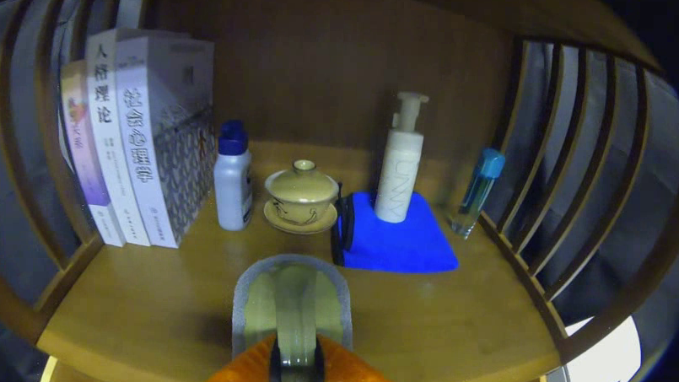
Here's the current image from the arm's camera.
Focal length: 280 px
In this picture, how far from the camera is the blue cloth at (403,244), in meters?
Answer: The estimated depth of the blue cloth at (403,244) from the camera is 0.299 meters.
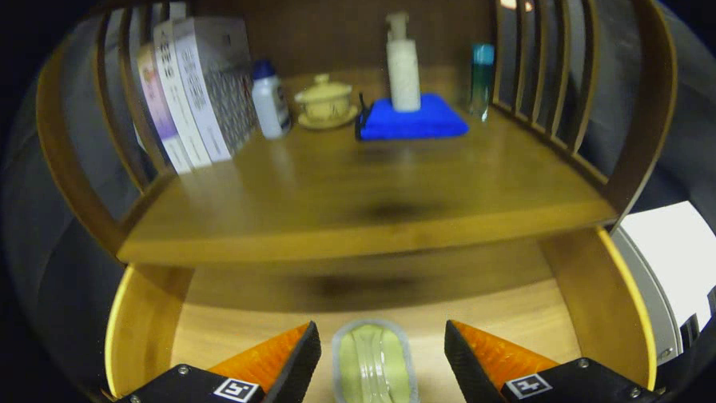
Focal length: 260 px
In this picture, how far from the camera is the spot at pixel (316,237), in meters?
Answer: The estimated depth of the spot at pixel (316,237) from the camera is 0.196 meters.
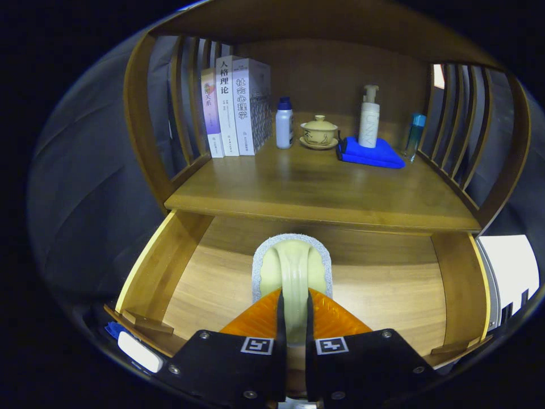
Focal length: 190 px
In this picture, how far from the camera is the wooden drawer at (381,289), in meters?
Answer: The estimated depth of the wooden drawer at (381,289) from the camera is 0.218 meters.
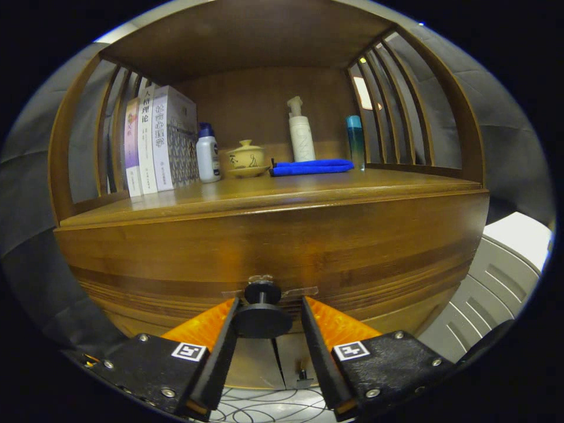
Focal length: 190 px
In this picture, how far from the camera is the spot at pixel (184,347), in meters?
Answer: The estimated depth of the spot at pixel (184,347) from the camera is 0.060 meters.
